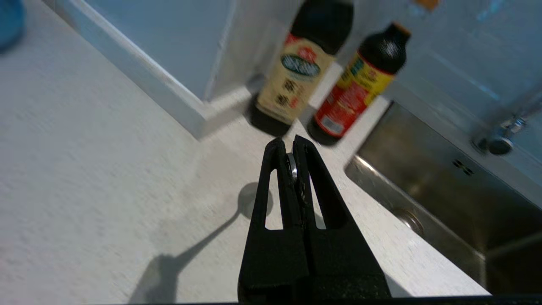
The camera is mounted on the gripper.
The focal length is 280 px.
From this vantage point, how far off is the point at (319, 23)? Answer in centimetres. Digits only. 30.3
